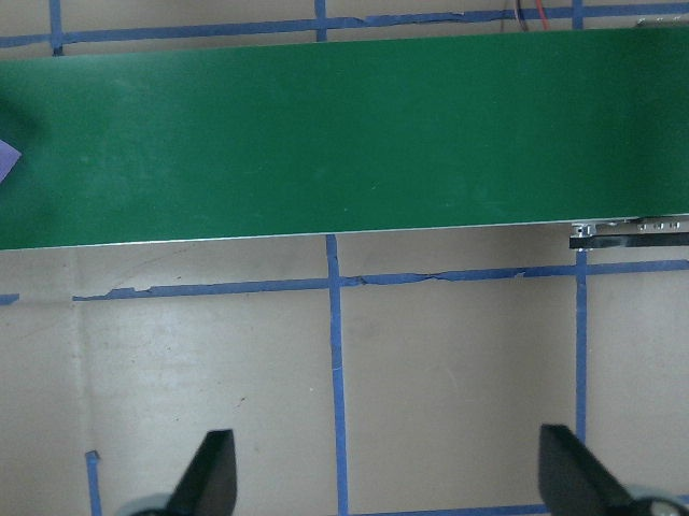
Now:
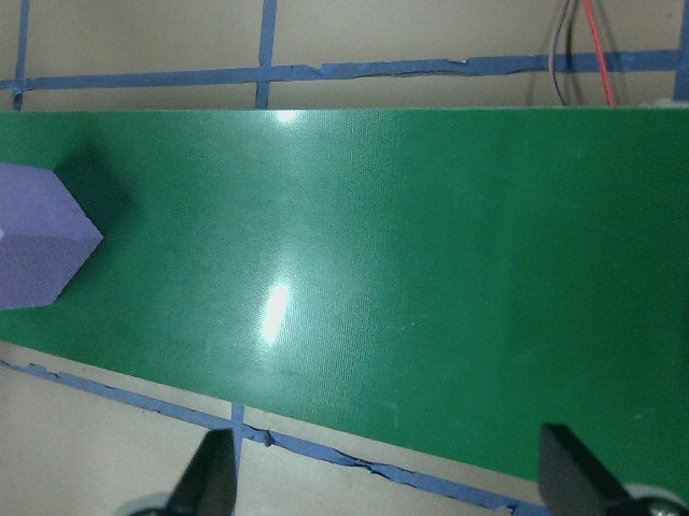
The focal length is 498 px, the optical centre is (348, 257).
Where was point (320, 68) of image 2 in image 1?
[365, 19]
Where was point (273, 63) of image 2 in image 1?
[328, 16]
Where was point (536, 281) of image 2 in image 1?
[552, 120]
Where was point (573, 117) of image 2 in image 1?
[558, 36]
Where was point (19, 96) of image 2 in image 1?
[59, 48]
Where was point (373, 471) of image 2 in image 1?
[438, 278]
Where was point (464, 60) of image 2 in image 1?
[462, 13]
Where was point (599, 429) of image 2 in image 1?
[589, 185]
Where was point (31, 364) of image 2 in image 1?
[115, 290]
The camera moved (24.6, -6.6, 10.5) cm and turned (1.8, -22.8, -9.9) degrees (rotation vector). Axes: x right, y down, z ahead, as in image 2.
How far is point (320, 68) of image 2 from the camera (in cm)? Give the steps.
In image 1: (365, 19)
Lens distortion: small
Without the rotation = (365, 19) rotated by (-1.8, 22.8, 9.9) degrees = (621, 37)
Disparity in x = 621 − 320 = 301 px
Pixels from centre = 621 − 348 = 273 px
Depth = (focal length × move right − pixels from centre × move ahead) ÷ disparity = (498 × 24.6 − 273 × 10.5) ÷ 301 = (12250.8 − 2866.5) ÷ 301 = 9384.3 ÷ 301 = 31.2 cm
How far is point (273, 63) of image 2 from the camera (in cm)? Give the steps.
In image 1: (328, 16)
Lens distortion: small
Without the rotation = (328, 16) rotated by (-1.8, 22.8, 9.9) degrees = (577, 34)
Disparity in x = 577 − 273 = 304 px
Pixels from centre = 577 − 348 = 229 px
Depth = (focal length × move right − pixels from centre × move ahead) ÷ disparity = (498 × 24.6 − 229 × 10.5) ÷ 304 = (12250.8 − 2404.5) ÷ 304 = 9846.3 ÷ 304 = 32.4 cm
